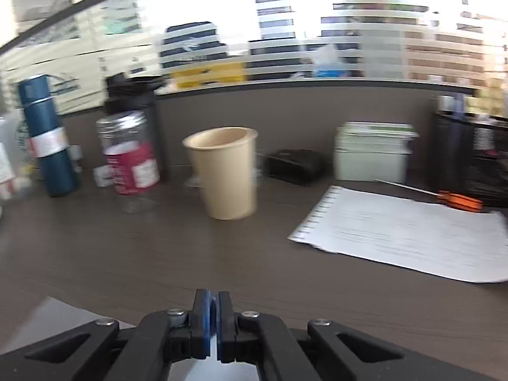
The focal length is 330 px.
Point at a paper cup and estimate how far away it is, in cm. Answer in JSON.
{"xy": [225, 171], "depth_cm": 34.9}
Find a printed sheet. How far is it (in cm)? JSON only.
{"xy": [411, 234], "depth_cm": 29.1}
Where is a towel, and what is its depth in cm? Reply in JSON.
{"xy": [56, 318], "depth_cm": 27.5}
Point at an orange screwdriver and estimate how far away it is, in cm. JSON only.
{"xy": [460, 201], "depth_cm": 30.6}
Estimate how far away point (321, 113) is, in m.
0.443
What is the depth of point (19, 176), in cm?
58.6
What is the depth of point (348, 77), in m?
0.405
